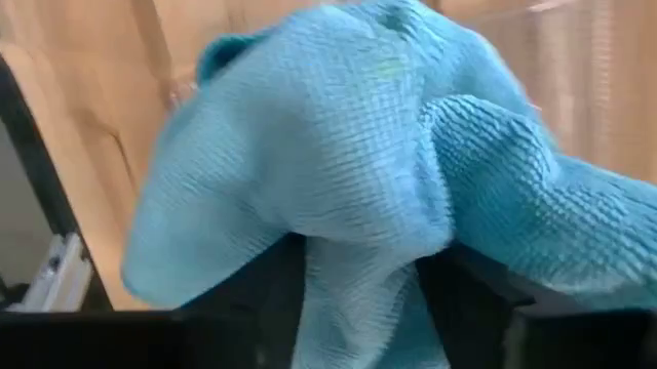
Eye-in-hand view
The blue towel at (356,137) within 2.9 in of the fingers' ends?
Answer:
yes
